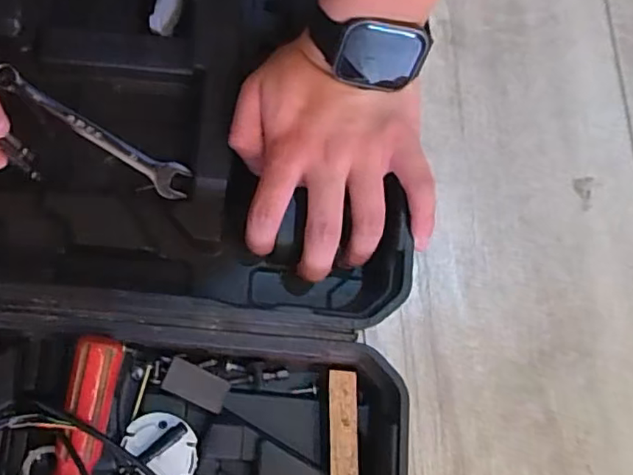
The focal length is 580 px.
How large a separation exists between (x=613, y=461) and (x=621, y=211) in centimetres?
16.6

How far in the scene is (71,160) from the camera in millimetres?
380

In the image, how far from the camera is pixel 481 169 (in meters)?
0.44

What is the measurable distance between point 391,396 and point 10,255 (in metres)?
0.25

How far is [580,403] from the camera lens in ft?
1.34

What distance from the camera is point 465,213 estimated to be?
42.6 centimetres

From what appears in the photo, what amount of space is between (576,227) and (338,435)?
222mm

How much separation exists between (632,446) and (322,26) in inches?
13.20

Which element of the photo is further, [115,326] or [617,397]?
[617,397]

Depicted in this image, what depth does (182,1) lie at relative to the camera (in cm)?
41.1

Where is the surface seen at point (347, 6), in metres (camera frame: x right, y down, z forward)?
(0.013, -0.120, 0.320)

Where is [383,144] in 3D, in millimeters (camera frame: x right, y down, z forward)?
(36, -54, 358)

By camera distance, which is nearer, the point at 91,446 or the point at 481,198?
the point at 91,446

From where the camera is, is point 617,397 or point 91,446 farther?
point 617,397

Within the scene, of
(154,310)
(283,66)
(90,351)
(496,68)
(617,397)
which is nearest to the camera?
(90,351)

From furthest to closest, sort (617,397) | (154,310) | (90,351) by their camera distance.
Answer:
(617,397), (154,310), (90,351)

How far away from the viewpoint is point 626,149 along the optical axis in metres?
0.46

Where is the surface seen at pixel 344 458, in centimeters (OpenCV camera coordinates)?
(1.5, 13.1, 34.8)

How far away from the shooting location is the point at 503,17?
18.35 inches

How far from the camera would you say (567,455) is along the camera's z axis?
1.315ft

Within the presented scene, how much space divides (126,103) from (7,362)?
0.19 m

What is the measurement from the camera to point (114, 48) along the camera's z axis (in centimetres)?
39.8
